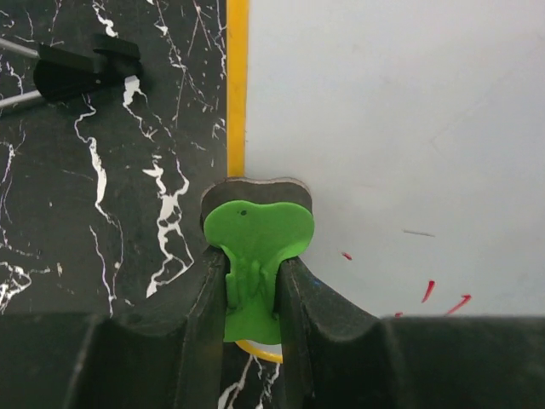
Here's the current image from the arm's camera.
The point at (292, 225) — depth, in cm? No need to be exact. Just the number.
12

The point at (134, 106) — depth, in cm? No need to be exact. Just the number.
26

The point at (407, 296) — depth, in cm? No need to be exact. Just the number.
15

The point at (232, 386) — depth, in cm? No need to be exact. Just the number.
20

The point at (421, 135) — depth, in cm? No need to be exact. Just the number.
12

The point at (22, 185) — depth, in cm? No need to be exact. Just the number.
24

